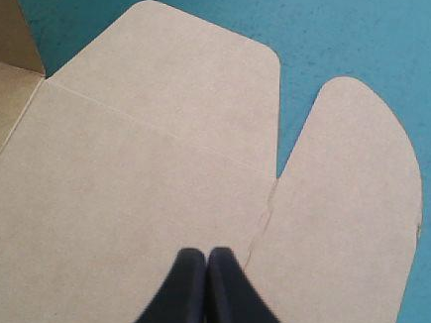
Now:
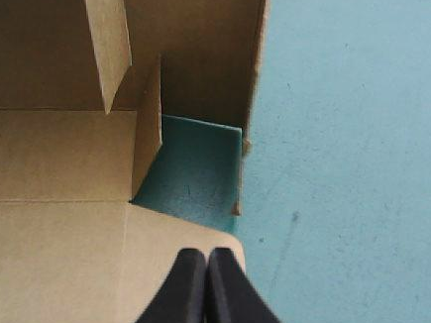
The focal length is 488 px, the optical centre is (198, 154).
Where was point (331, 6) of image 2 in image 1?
out of view
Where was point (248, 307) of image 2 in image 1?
on the gripper
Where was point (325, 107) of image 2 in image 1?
[365, 17]
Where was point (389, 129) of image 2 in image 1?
out of view
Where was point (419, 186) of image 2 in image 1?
out of view
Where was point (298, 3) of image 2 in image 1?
out of view
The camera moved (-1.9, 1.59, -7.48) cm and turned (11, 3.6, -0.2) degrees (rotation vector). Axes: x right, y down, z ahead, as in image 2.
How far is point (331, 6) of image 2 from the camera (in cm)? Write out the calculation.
Match in image 1: out of view, so can't triangulate
Estimated depth ≈ 55.8 cm
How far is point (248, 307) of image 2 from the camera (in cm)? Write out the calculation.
Match in image 1: it moves with the camera, so can't triangulate
Estimated depth ≈ 9.0 cm
